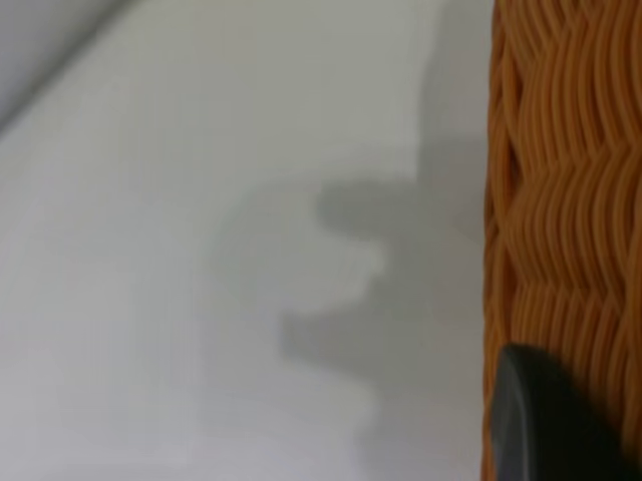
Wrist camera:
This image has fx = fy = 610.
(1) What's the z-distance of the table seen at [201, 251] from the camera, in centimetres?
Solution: Estimated at 34.4 cm.
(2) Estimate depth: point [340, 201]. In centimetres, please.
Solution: Close to 33.4 cm.
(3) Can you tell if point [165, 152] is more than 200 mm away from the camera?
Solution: Yes.
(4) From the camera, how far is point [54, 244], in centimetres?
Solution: About 35.5 cm from the camera.
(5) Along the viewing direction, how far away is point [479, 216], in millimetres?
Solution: About 324 mm.
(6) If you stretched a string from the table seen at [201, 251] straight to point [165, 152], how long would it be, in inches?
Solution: 2.3 in
